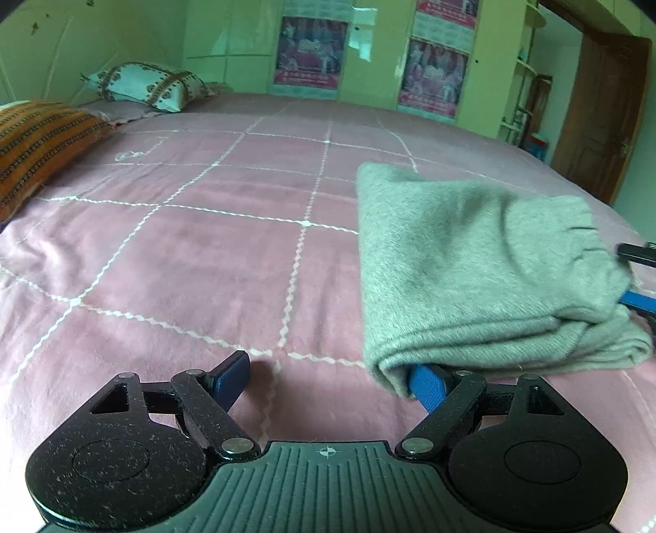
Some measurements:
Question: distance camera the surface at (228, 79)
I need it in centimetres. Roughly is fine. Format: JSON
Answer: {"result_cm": 149}

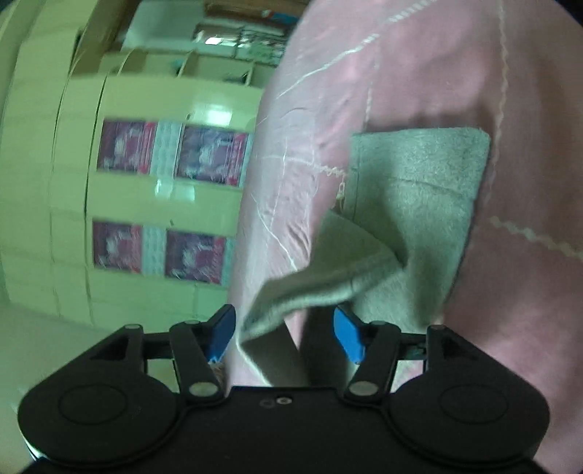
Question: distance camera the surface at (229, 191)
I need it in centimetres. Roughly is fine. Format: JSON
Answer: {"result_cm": 185}

